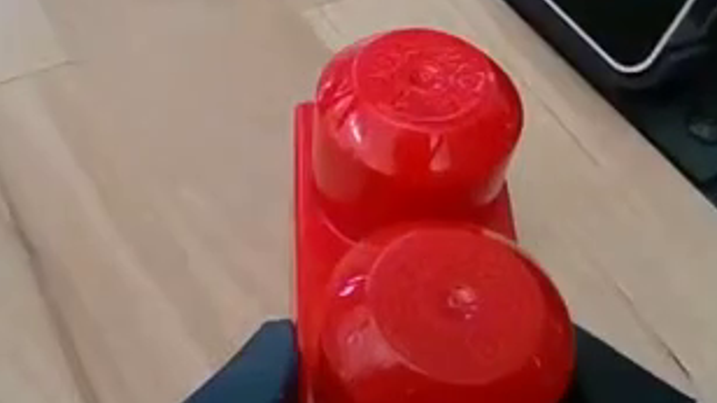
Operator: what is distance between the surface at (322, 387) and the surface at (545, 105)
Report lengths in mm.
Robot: It comes to 89 mm.
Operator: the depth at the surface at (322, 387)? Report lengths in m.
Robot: It's about 0.083 m away.
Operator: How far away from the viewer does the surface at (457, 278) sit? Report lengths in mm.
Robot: About 80 mm.
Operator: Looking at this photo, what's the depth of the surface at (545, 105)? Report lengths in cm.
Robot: Looks like 15.1 cm.
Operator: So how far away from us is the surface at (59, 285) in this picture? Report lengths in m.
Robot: It's 0.113 m away.
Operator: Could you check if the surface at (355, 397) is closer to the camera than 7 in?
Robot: yes
